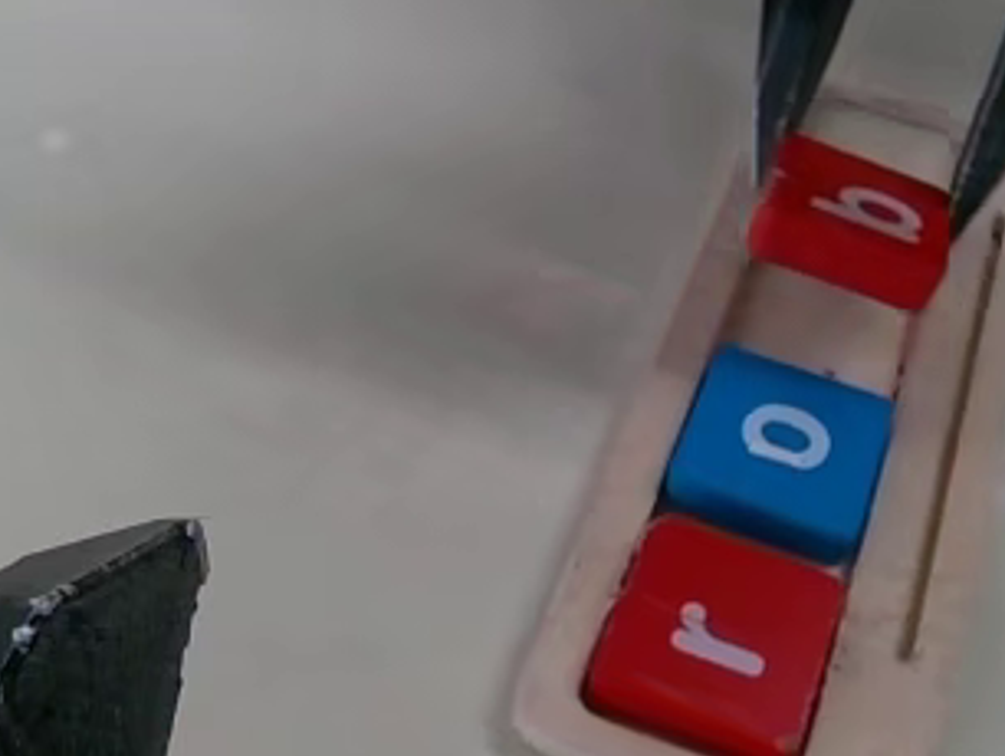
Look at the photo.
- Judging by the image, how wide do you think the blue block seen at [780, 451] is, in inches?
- 1.2 inches.
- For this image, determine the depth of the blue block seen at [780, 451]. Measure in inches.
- 7.6 inches.
